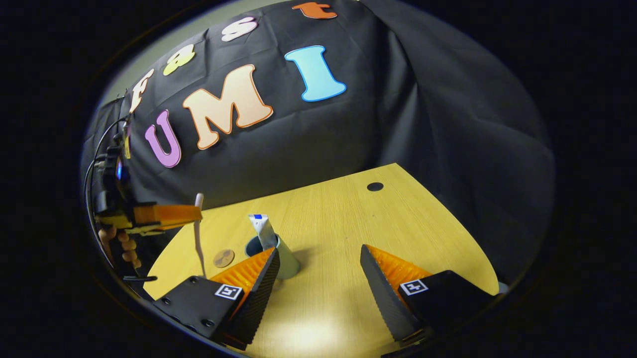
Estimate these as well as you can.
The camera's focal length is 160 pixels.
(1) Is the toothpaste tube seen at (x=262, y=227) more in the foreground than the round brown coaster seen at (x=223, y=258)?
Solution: yes
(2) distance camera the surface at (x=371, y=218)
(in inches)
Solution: Somewhere near 14.7 inches.
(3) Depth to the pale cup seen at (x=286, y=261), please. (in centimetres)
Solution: 25.5 centimetres.
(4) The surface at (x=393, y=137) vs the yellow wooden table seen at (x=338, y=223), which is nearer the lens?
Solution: The yellow wooden table seen at (x=338, y=223), I think.
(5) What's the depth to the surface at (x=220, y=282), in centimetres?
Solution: The camera is 7.2 centimetres from the surface at (x=220, y=282).
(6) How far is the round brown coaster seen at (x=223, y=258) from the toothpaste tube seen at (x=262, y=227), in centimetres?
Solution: 27.5 centimetres or so.
